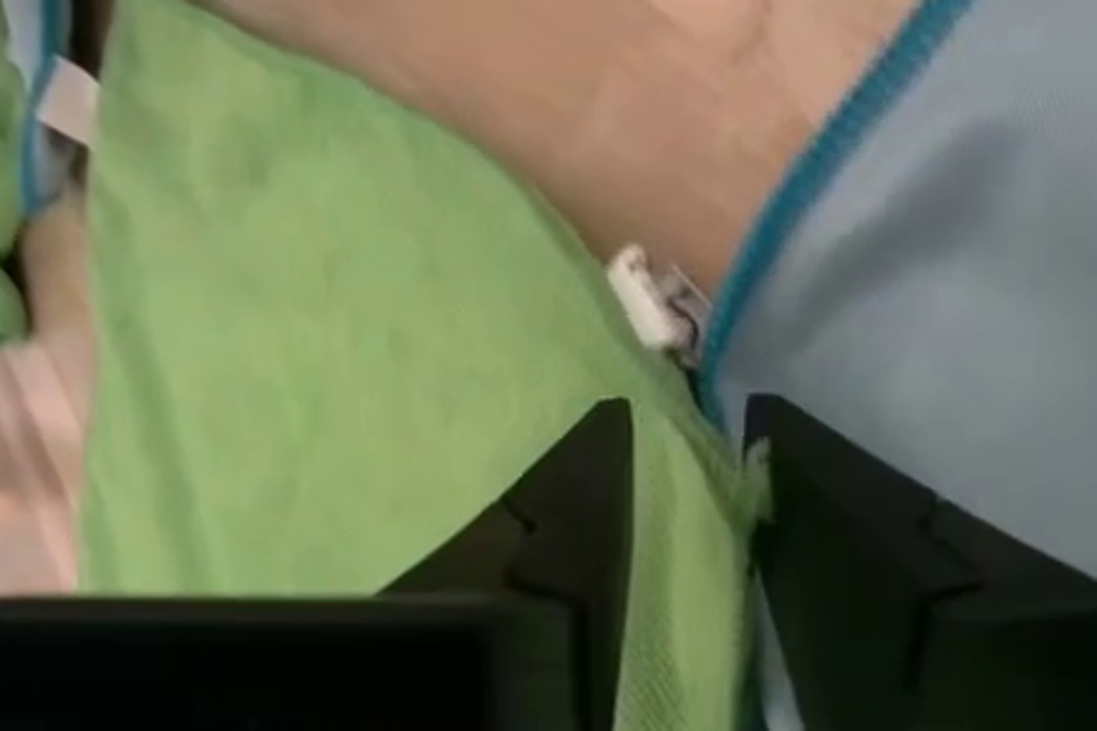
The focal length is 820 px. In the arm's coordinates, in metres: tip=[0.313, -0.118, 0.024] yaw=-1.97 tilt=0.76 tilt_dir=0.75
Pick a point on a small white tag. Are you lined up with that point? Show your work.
Small white tag: pixel (654, 298)
Spot straight below the gripper: (773, 400)
Gap right in the picture ≈ -0.024 m
Gap up in the picture ≈ 0.015 m
Picture right, in the arm's axes = (cos(yaw), sin(yaw)) = (cos(-1.97), sin(-1.97)) = (-0.389, -0.921)
Picture up, in the arm's axes = (-sin(yaw), cos(yaw)) = (0.921, -0.389)
Move = gap right × picture right + gap up × picture up = -0.024 × (-0.389, -0.921) + 0.015 × (0.921, -0.389) = (0.023, 0.016) m
Goal = tip + move = (0.313, -0.118) + (0.023, 0.016) = (0.336, -0.102) m
Length of the move = √(0.023² + 0.016²) = 0.028 m
Lined up (within 0.02 m)? 0.028 ≥ 0.02, so no
